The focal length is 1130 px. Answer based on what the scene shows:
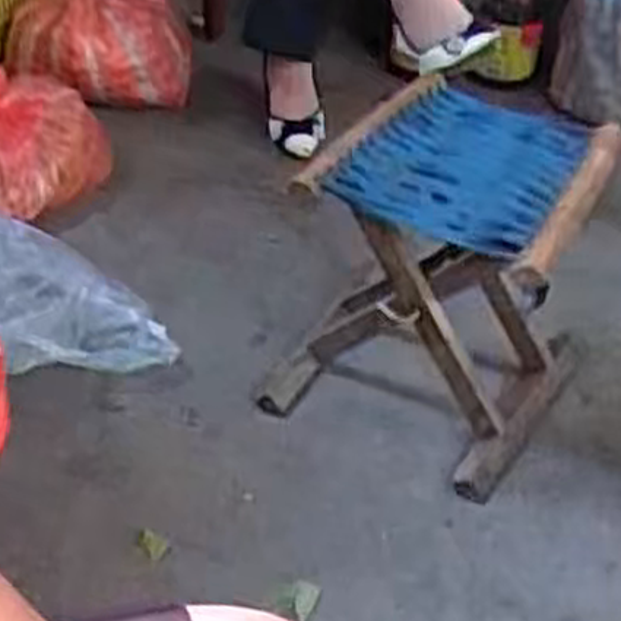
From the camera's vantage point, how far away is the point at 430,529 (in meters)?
1.15

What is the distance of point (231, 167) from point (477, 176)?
52.3 centimetres

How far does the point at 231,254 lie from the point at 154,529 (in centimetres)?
46.3

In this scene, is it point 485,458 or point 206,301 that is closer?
point 485,458

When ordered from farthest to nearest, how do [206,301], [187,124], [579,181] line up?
[187,124], [206,301], [579,181]

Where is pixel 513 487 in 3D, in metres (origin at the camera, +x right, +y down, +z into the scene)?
(0.212, 0.186, 1.194)

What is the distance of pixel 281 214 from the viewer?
149.4 cm

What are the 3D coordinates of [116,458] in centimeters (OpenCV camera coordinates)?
(-20.4, 15.5, 117.4)

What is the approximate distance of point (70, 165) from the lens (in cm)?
148.6

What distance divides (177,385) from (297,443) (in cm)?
15.3

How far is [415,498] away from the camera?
3.875ft

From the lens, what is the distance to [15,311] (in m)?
1.29

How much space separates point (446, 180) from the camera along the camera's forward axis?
1138mm

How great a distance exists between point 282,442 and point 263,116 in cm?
58.6

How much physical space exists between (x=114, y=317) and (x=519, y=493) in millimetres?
497

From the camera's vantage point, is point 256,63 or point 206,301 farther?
point 256,63

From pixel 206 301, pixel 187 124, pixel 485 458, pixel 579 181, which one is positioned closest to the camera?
pixel 579 181

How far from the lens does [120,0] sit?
164.1 cm

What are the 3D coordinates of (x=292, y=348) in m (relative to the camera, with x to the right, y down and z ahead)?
(-0.021, 0.045, 1.319)

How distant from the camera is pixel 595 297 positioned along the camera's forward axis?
1431 mm

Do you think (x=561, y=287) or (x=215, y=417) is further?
(x=561, y=287)

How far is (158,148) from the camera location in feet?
5.25

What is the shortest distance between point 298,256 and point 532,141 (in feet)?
1.28
